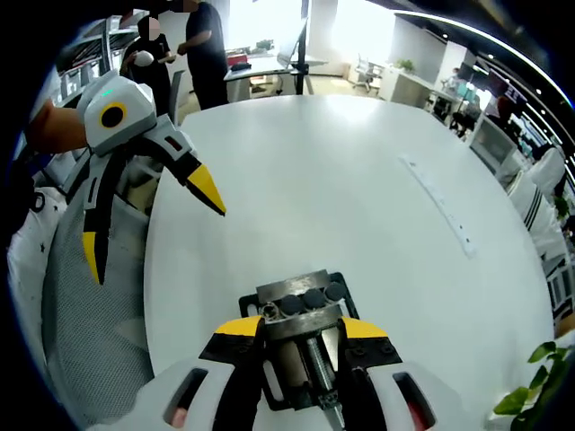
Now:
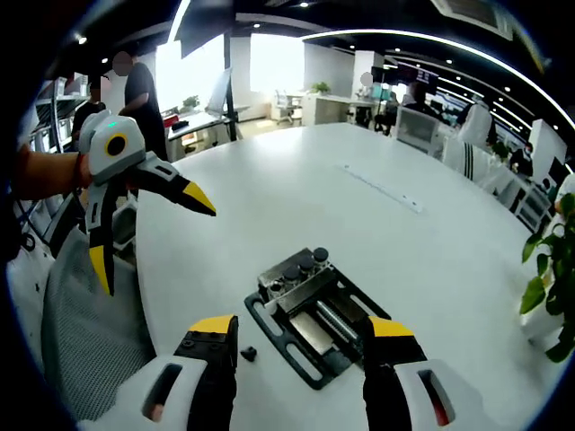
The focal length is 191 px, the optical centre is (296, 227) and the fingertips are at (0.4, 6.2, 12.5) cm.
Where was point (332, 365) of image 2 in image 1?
[296, 400]
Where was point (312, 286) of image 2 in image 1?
[309, 324]
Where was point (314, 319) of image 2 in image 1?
[298, 352]
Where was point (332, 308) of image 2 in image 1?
[322, 351]
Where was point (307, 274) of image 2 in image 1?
[311, 308]
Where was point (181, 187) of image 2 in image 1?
[188, 170]
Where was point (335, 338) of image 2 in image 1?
[311, 378]
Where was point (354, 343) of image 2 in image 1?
[326, 391]
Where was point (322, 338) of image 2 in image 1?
[298, 374]
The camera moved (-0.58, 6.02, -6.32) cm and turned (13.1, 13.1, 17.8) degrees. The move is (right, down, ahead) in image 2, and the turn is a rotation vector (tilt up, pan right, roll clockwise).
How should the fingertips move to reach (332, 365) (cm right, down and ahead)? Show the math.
In image 1: (296, 400)
Lens distortion: too large to triangulate
Depth by eye ≈ 16.4 cm
Right of the camera ≈ 3.9 cm
Down from the camera ≈ 14.7 cm
Offset = (right, down, depth) - fingertips = (3.9, 14.7, 16.4) - (0.4, 6.2, 12.5) = (3.5, 8.5, 3.9) cm
If I closed now, would that point be between the fingertips? no
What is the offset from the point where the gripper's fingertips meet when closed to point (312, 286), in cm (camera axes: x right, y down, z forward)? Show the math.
In image 1: (309, 324)
Lens distortion: small
Corrected for the turn = (309, 324) rotated by (-13.1, -13.1, -17.8) degrees = (305, 382)
Shift in y = 382 - 286 = 96 px
Pixels from centre = 382 - 227 = 155 px
Depth = (focal length * move down - pixels from centre * move ahead) / shift = (191 * 6.02 - 155 * (-6.32)) / 96 = (1149.82 - (-979.6)) / 96 = 2129.42 / 96 = 22.2 cm
Right of the camera ≈ 1.8 cm
Down from the camera ≈ 7.1 cm
Offset = (right, down, depth) - fingertips = (1.8, 7.1, 22.2) - (0.4, 6.2, 12.5) = (1.4, 0.9, 9.7) cm
If I closed now, would that point be between the fingertips? no
